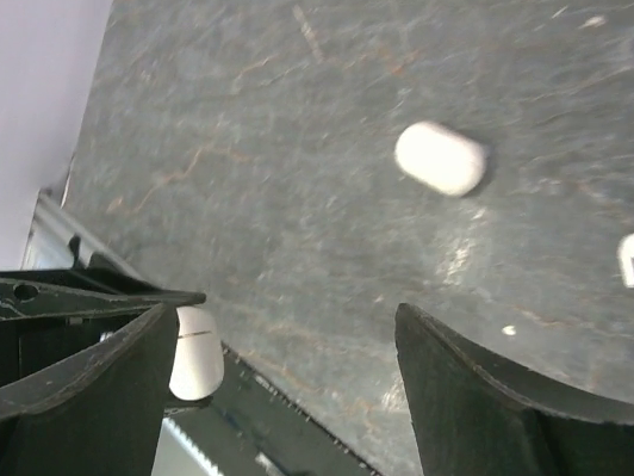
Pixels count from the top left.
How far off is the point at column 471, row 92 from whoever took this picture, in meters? 0.343 m
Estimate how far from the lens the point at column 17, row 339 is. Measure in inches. 8.6 in
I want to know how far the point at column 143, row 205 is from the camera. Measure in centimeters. 56.8 cm
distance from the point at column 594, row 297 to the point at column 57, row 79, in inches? 29.4 in
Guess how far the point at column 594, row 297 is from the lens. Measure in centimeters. 29.2 cm
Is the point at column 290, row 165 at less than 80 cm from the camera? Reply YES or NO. YES
